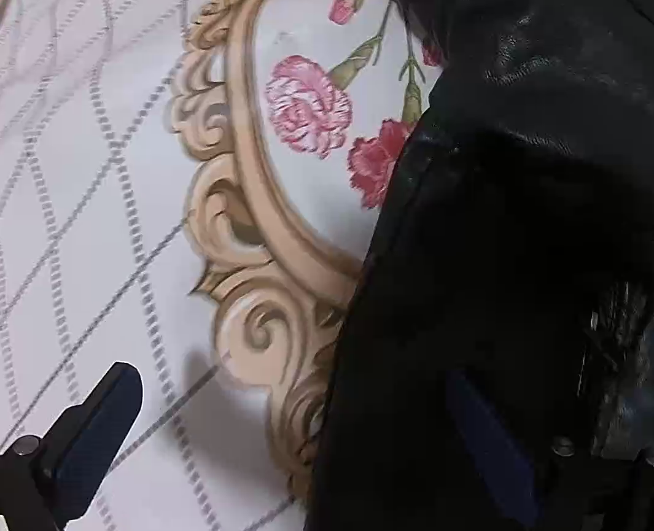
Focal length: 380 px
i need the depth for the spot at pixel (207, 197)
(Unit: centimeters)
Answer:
13.0 cm
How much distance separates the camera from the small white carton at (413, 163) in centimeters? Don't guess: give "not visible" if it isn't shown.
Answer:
not visible
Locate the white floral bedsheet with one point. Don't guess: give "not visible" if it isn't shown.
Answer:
(55, 183)
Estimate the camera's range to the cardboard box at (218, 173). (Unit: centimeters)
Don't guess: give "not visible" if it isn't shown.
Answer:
not visible
